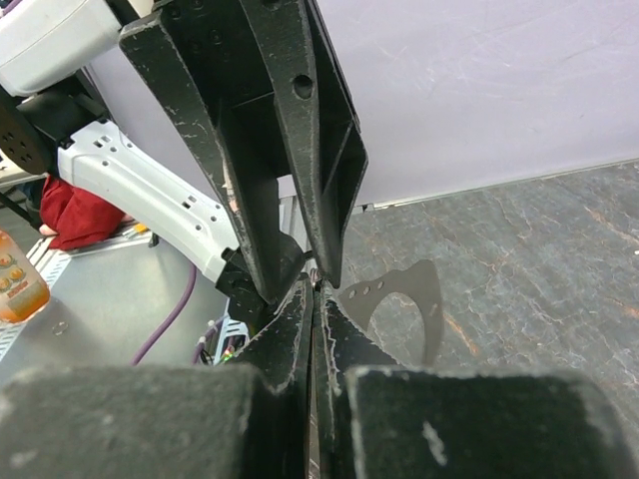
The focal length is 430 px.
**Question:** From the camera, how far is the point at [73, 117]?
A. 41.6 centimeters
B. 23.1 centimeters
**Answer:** A. 41.6 centimeters

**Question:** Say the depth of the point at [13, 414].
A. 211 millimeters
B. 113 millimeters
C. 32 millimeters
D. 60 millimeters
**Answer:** C. 32 millimeters

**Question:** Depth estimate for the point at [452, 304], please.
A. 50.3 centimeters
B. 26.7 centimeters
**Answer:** A. 50.3 centimeters

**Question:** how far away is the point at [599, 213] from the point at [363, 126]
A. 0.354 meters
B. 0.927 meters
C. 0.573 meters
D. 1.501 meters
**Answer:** A. 0.354 meters

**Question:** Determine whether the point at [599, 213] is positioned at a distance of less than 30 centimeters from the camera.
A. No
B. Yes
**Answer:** A. No

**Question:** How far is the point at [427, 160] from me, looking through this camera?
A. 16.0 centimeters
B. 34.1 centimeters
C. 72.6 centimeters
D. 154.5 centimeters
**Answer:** C. 72.6 centimeters

